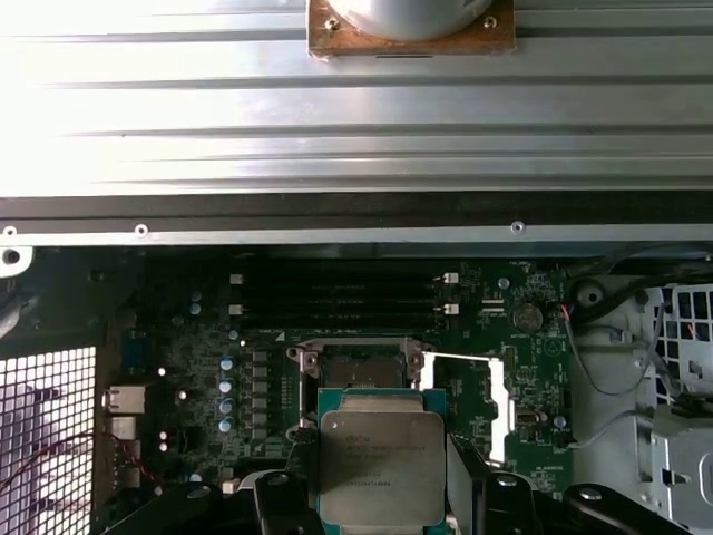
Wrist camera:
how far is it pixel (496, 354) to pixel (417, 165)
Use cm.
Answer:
approximately 15.0 cm
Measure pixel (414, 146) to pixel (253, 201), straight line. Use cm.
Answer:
approximately 20.6 cm
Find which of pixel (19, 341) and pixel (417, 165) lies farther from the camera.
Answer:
pixel (417, 165)
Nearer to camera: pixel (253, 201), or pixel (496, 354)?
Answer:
pixel (253, 201)
